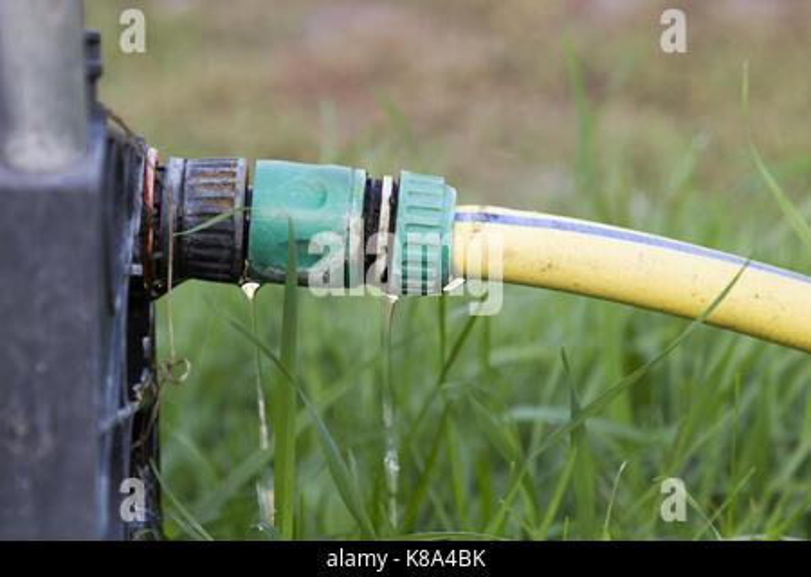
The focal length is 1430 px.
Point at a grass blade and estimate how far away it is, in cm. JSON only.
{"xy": [321, 431], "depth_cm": 39.5}
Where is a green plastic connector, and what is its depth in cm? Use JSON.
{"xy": [309, 217], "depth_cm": 37.3}
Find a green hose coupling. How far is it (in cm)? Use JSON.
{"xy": [350, 228], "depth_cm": 37.3}
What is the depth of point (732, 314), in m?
0.398
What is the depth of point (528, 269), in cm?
38.3
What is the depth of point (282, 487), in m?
0.404
